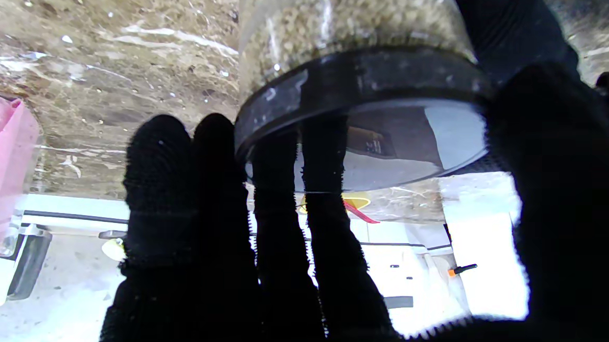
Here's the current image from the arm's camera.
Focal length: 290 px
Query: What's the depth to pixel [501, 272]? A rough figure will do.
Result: About 93 centimeters.
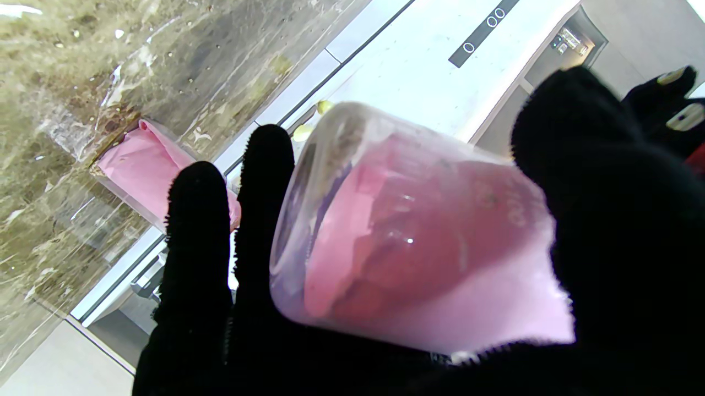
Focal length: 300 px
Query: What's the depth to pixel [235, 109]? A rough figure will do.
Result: About 38 centimeters.
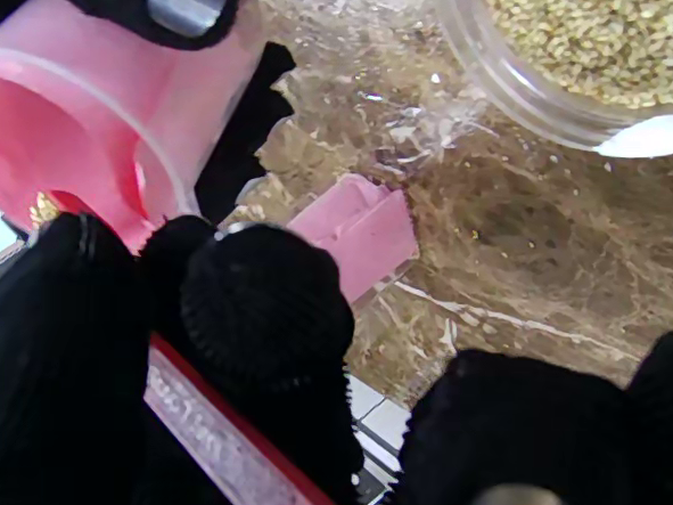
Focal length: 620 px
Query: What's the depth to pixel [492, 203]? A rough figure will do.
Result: About 32 centimeters.
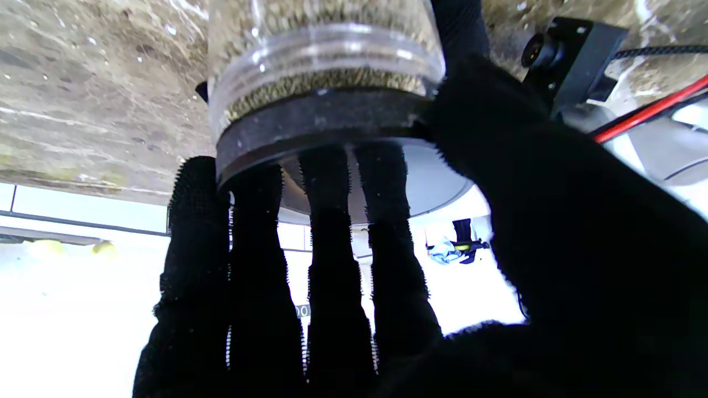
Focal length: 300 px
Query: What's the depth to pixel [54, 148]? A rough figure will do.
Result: About 29 centimeters.
